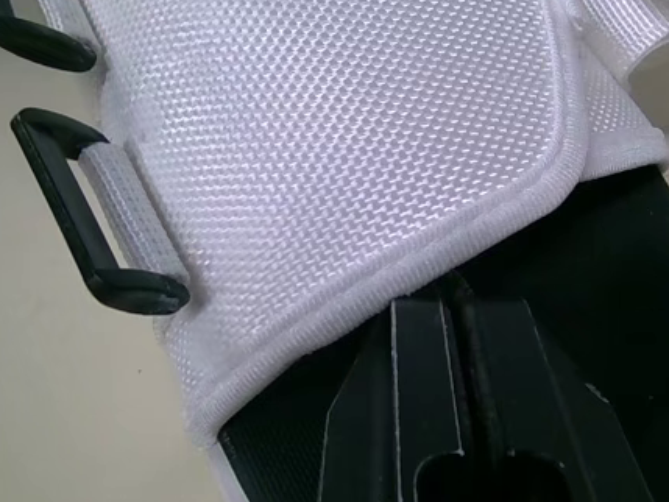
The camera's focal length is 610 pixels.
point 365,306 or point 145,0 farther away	point 145,0
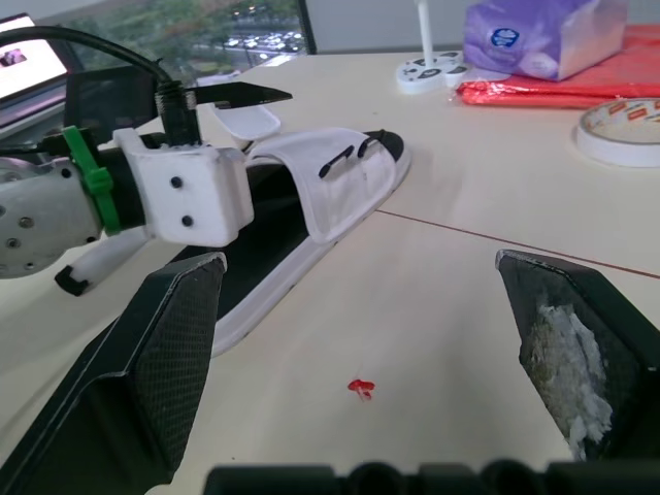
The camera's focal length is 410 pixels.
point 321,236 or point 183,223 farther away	point 321,236
